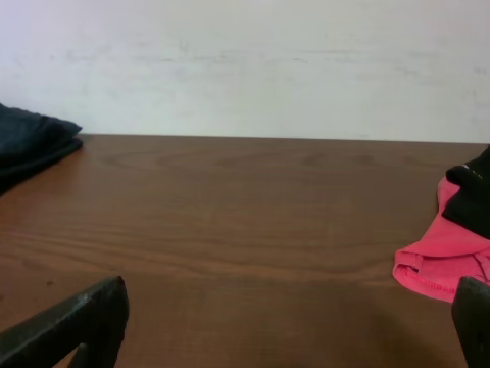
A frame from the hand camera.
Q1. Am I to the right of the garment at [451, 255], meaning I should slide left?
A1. No

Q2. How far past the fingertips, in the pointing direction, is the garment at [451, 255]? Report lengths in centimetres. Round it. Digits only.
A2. 20

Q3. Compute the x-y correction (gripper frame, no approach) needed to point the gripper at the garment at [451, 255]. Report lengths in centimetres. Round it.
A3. 16 to the right / 13 down

